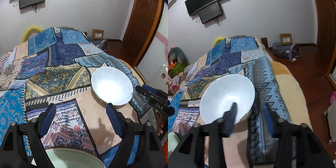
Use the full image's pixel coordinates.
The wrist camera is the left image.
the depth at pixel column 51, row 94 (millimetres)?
approx. 229 millimetres
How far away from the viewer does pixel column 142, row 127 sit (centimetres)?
approx. 5.2 centimetres
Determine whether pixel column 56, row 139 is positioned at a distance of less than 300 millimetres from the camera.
yes
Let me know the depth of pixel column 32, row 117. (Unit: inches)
approx. 7.1 inches
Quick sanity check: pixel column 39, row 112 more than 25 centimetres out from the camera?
no
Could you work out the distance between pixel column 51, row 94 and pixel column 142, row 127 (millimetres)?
approx. 236 millimetres
